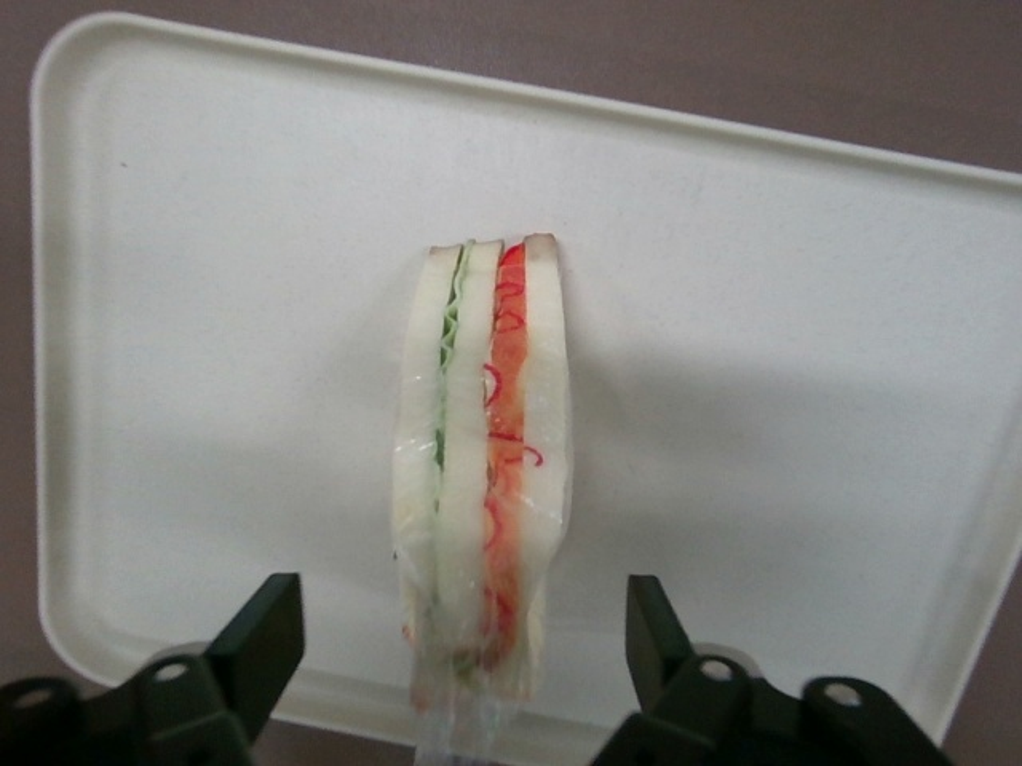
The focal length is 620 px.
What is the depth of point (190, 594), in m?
0.265
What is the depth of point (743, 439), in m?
0.233
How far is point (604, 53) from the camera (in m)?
0.207
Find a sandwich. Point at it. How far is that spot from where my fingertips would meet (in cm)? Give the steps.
Where the fingertips would meet: at (469, 589), depth ≈ 16.3 cm
Sandwich: at (481, 481), depth ≈ 16.4 cm
Forward = object depth - fingertip depth = 16.4 - 16.3 = 0.1 cm
Right of the fingertips ≈ 0.3 cm
Down from the fingertips ≈ -2.9 cm
Total distance = √(forward² + right² + down²) = √(0.1² + 0.3² + (-2.9)²) = 2.9 cm
